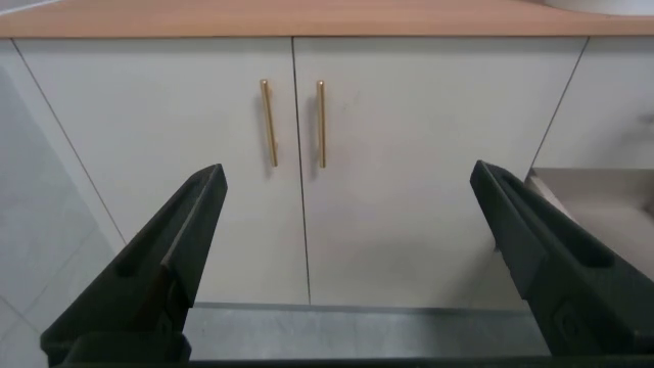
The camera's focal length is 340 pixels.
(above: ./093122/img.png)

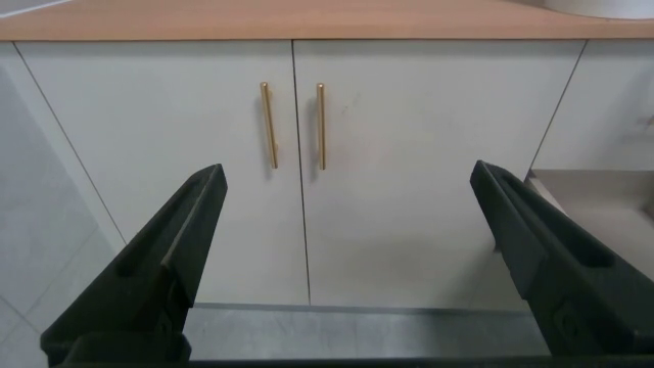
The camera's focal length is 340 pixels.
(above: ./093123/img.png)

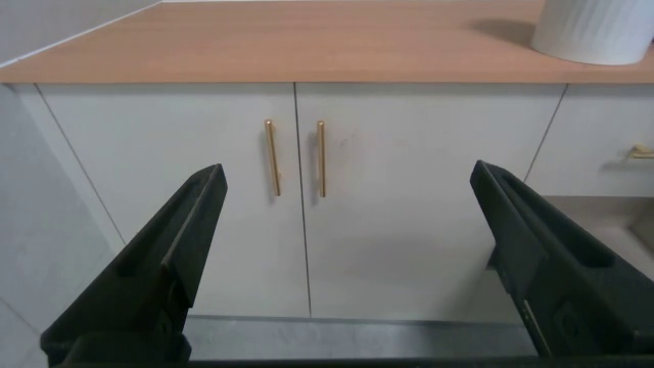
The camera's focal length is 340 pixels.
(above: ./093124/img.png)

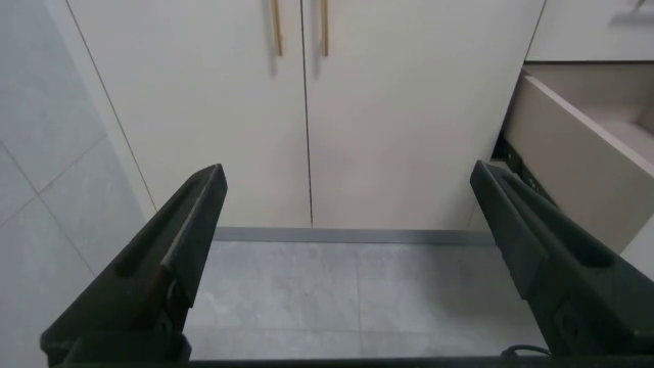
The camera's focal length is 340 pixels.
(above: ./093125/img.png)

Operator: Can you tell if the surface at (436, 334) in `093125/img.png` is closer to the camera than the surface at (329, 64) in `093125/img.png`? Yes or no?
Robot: no
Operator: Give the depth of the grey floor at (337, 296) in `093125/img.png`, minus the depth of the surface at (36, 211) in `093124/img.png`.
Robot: 30.2 cm
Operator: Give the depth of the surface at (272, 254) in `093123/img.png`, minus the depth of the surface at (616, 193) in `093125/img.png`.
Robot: 30.0 cm
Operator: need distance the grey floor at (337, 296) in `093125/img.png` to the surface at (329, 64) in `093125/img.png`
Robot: approx. 55.6 cm
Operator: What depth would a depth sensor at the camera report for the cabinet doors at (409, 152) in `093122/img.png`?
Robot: approx. 57.2 cm
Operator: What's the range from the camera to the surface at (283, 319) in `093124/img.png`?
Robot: approx. 100.5 cm
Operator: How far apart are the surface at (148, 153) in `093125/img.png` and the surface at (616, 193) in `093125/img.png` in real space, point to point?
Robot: approx. 84.5 cm
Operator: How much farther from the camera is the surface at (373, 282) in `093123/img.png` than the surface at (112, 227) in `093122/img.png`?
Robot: 12.2 cm
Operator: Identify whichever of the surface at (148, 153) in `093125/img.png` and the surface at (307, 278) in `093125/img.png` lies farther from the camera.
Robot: the surface at (307, 278) in `093125/img.png`
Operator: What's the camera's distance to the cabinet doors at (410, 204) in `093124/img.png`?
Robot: approx. 64.3 cm
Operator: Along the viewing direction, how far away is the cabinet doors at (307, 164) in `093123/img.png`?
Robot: approx. 58.8 cm
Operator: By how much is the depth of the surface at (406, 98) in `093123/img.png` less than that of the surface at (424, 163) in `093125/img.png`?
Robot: 24.9 cm
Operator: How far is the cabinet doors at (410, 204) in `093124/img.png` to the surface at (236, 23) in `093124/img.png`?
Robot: approx. 53.3 cm
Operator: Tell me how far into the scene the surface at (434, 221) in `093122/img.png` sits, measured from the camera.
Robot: approx. 67.3 cm
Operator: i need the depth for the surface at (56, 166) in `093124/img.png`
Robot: approx. 58.0 cm
